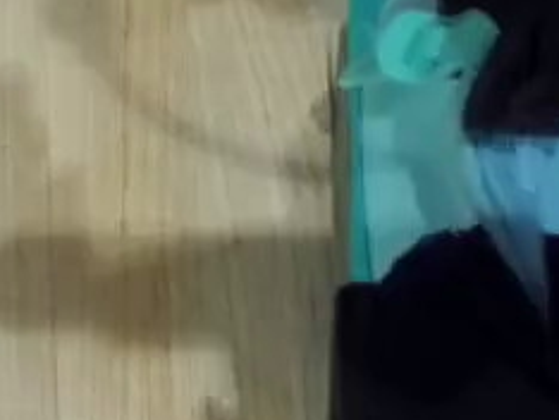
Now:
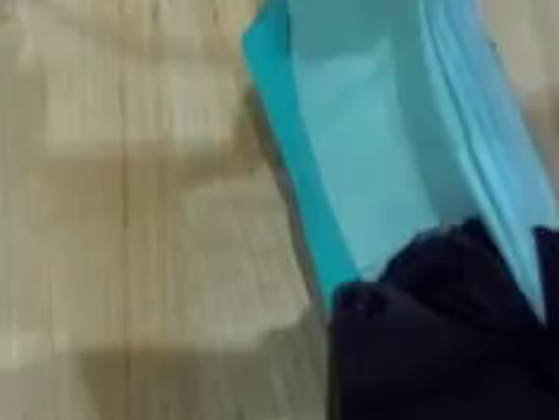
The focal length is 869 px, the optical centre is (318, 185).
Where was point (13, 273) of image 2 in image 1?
[6, 84]
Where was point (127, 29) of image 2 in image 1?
out of view
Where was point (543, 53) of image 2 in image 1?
out of view
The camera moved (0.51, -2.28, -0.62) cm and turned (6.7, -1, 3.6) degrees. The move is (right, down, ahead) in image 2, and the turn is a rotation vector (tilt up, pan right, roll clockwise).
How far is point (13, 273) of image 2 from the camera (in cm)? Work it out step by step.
In image 1: (6, 84)
Lens distortion: small
Corrected for the turn = (6, 84) rotated by (-6.7, 1, -3.6) degrees = (22, 205)
Disparity in y = 205 - 273 = -68 px
Pixels from centre = 205 - 185 = 20 px
Depth = (focal length * move down - pixels from centre * move ahead) / disparity = (869 * (-2.28) - 20 * (-0.62)) / (-68) = (-1981.32 - (-12.4)) / (-68) = -1968.92 / (-68) = 29.0 cm
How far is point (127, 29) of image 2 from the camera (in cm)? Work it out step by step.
In image 1: out of view, so can't triangulate
Depth: about 32.0 cm
